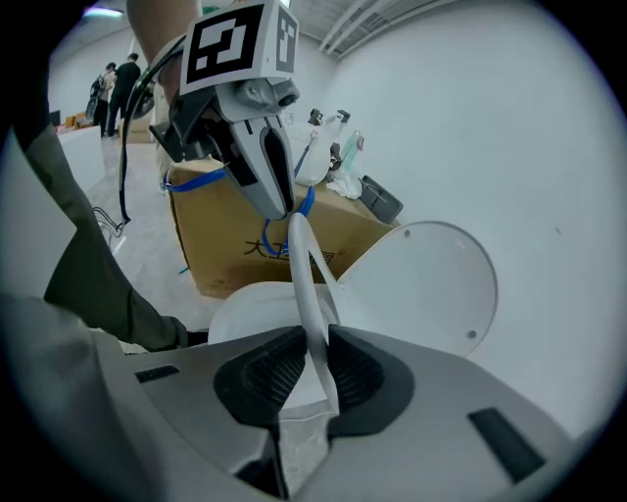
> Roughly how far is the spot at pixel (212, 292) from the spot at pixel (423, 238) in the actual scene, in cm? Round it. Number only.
92
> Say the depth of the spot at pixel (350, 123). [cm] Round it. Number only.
117
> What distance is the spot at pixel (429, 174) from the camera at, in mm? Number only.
507
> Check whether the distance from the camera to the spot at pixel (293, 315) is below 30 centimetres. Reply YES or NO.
NO
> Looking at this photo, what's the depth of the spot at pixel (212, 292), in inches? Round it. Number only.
26
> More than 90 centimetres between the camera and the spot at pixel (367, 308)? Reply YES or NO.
NO
